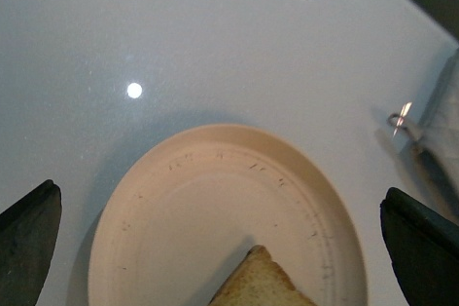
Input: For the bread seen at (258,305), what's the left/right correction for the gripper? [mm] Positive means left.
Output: -44
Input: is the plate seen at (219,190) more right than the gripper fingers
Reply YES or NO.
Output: YES
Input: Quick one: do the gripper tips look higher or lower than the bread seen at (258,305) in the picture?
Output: higher
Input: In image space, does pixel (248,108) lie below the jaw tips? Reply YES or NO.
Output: NO
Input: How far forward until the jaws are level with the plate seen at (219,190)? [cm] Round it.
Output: 17
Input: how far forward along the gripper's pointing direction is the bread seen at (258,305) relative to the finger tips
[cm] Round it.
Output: 9
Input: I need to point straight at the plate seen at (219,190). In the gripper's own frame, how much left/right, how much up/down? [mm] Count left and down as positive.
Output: -21, 147
